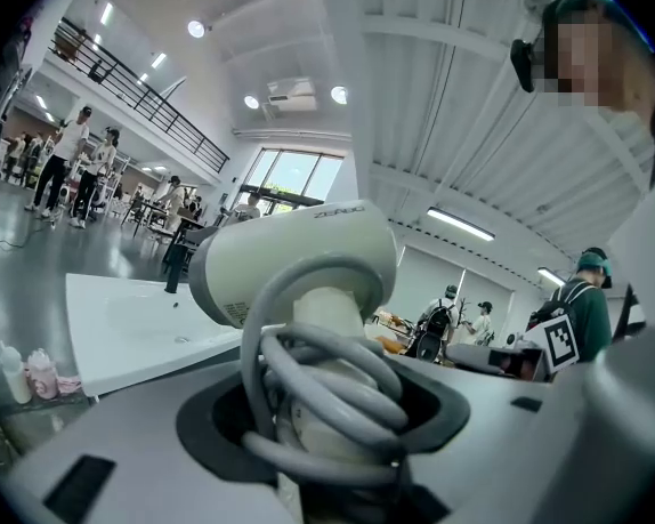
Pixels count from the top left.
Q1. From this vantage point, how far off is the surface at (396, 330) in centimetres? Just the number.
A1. 371

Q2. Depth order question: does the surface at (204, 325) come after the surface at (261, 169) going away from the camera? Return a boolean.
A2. false

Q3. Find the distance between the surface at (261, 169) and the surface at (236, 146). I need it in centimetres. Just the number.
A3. 174

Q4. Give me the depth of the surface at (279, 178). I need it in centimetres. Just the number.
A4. 551

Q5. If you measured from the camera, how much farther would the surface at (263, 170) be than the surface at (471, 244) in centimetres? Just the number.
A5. 242

